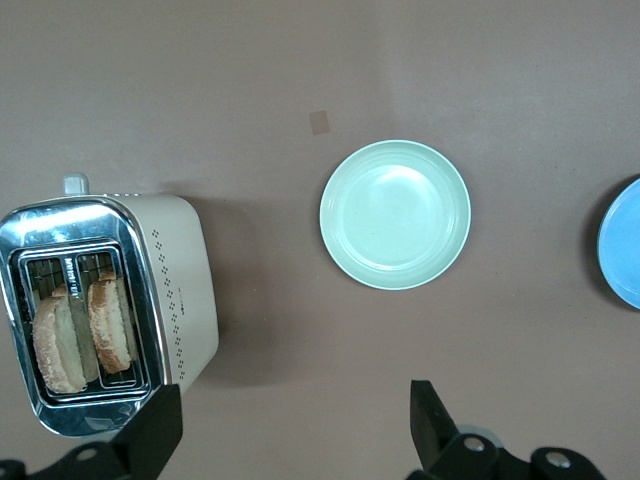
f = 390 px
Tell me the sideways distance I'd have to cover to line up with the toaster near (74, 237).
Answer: left: 23.0cm
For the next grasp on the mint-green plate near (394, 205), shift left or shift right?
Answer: right
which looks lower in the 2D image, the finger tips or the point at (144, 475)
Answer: the point at (144, 475)
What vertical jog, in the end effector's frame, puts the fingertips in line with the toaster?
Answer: up: 5.0cm
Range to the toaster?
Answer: 37.1cm
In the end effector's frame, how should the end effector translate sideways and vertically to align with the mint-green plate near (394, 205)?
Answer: right: 10.7cm / up: 8.3cm
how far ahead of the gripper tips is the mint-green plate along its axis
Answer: 37.3cm
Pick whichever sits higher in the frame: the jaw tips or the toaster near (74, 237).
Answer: the toaster near (74, 237)
